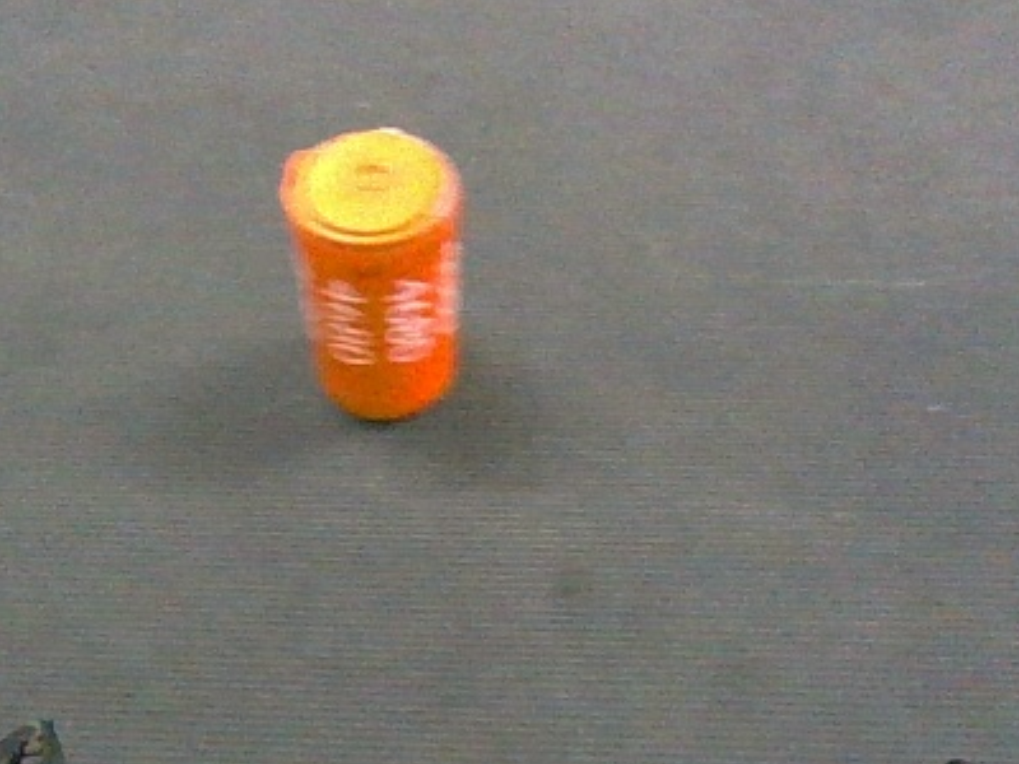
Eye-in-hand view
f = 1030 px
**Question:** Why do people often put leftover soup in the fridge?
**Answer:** Keeping it cold slows the growth of germs, so it stays safe to eat for longer.

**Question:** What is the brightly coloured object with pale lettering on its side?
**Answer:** A cylindrical container with a lid

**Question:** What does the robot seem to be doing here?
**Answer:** It may be getting ready to pick up the lone container, though it isn't holding it yet.

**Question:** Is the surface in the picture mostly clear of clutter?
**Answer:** Yes, mostly clear

**Question:** real length of the orange cap @ [373, 273]? (Unit: cm)
**Answer:** ~8.4 cm.

**Question:** open gripper how much for the orange cap @ [373, 273]? (Unit: cm)
**Answer:** ~4.3 cm.

